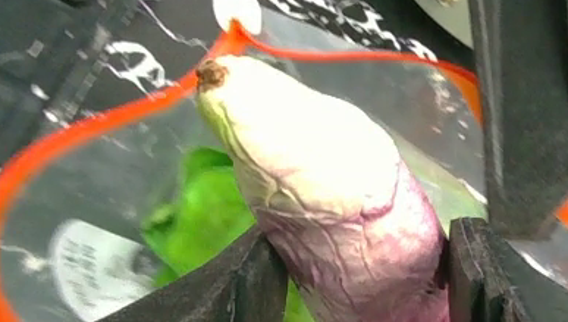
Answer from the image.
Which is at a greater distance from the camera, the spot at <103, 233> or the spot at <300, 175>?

the spot at <103, 233>

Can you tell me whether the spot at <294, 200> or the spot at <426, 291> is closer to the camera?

the spot at <294, 200>

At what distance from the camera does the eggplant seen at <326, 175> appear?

roughly 0.107 m

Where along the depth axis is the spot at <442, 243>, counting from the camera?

roughly 0.131 m

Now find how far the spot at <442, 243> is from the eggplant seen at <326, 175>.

roughly 0.038 m

